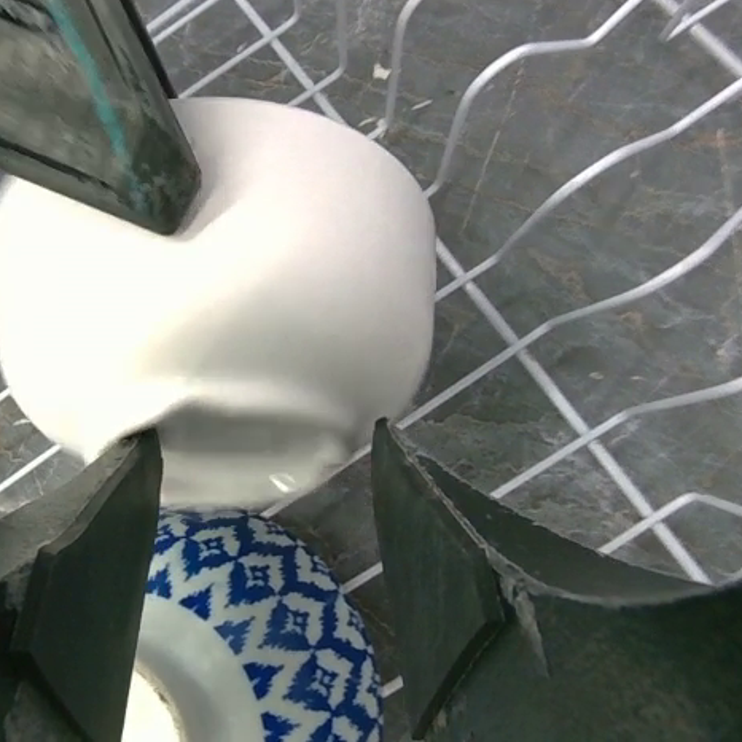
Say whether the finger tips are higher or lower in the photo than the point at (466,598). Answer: higher
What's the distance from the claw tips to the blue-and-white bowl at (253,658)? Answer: approx. 5.7 cm
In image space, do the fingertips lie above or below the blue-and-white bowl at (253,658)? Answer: above
